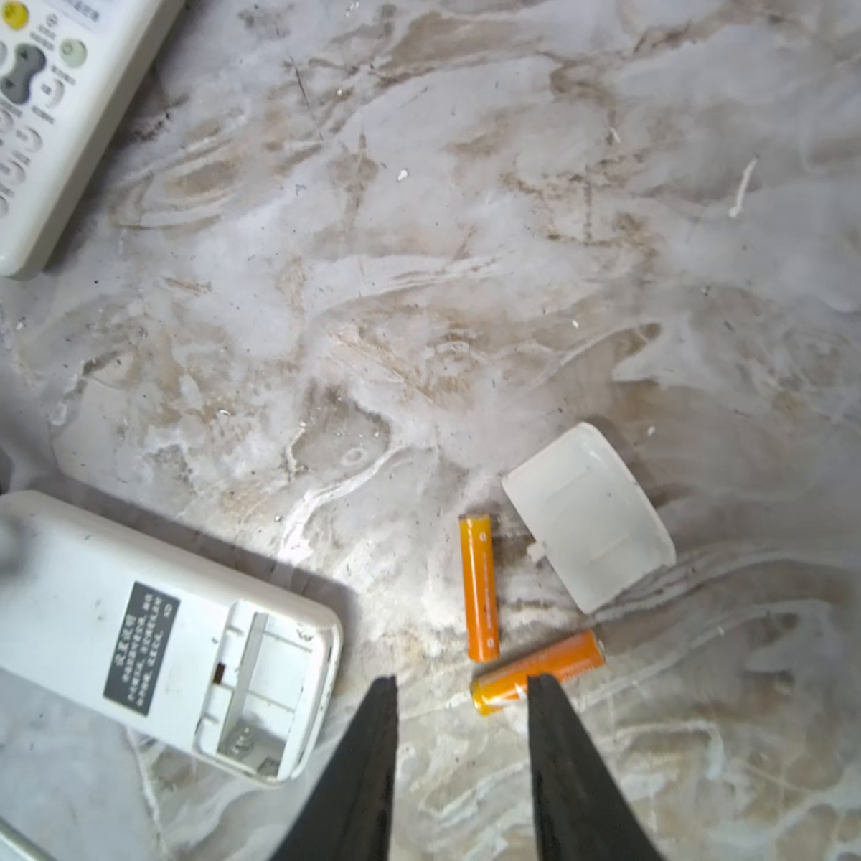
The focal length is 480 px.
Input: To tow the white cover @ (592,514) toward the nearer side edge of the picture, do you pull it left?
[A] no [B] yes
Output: [A] no
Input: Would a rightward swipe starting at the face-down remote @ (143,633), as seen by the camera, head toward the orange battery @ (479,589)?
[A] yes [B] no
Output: [A] yes
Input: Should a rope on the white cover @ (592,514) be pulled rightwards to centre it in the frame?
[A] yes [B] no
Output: [B] no
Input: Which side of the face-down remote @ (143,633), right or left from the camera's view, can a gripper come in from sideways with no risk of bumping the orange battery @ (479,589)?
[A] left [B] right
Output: [A] left
